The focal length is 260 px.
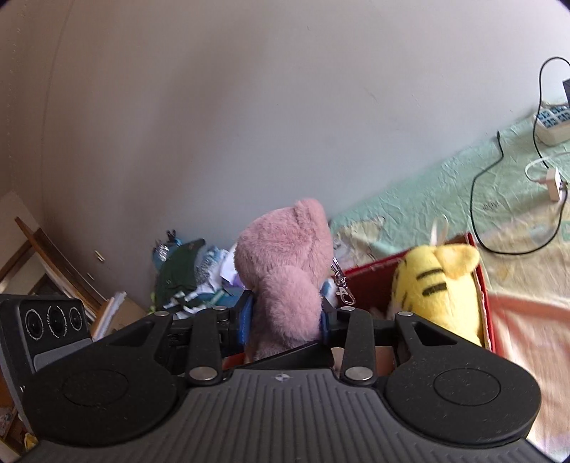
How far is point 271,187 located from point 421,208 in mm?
397

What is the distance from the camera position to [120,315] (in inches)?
40.01

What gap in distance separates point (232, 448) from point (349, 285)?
0.251 metres

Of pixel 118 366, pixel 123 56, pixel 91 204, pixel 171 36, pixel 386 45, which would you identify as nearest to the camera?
pixel 118 366

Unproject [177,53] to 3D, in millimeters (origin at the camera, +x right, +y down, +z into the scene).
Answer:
(-273, -460, 534)

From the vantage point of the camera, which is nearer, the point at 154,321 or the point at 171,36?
the point at 154,321

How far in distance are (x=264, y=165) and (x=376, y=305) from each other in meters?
0.505

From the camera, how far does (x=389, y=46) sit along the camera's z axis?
0.408 meters

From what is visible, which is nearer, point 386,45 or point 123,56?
point 386,45

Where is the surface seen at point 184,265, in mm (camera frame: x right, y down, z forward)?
(-286, 96, 727)

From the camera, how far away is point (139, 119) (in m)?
0.698

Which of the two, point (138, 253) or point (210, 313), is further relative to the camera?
point (138, 253)

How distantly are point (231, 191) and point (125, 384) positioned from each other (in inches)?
29.46

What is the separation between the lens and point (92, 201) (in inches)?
42.01

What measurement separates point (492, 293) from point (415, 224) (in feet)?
0.757

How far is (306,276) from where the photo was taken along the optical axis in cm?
12.6

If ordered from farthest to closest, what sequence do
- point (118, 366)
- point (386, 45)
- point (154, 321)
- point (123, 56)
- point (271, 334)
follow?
point (123, 56) > point (386, 45) > point (271, 334) > point (154, 321) > point (118, 366)

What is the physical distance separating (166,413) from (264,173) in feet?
2.242

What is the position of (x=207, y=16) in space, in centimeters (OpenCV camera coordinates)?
(-17.9, -50.8, 45.4)

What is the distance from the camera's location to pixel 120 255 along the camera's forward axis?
50.83 inches

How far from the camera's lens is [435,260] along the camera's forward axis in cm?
15.7

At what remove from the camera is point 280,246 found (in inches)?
5.15

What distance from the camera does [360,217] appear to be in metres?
0.600
